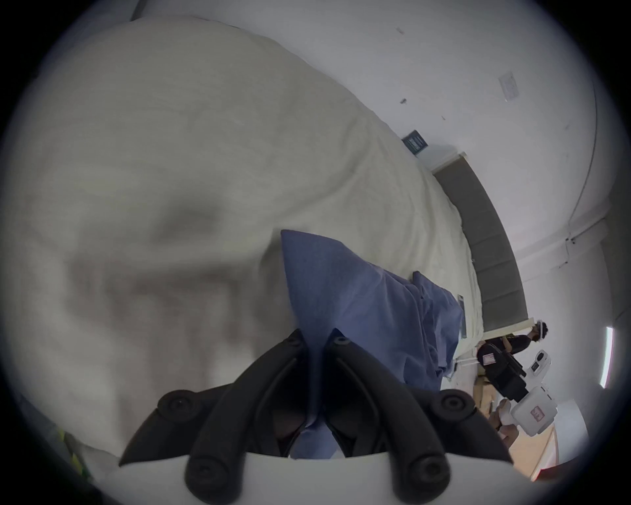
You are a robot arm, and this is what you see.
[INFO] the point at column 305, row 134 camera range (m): 0.24
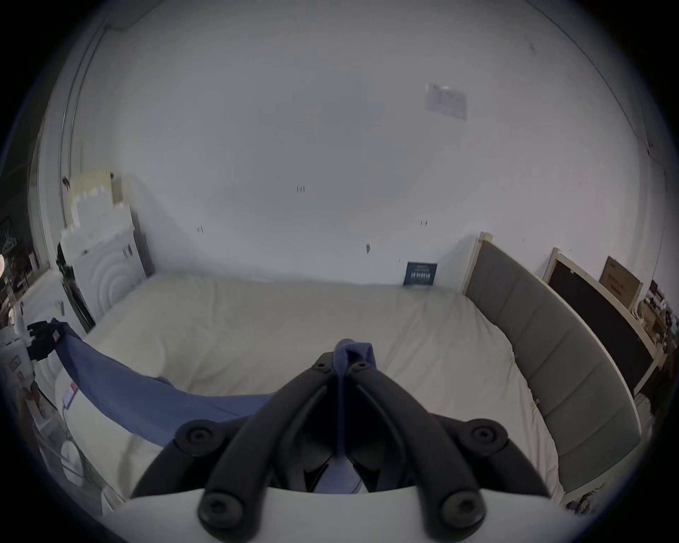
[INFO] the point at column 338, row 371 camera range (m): 0.09
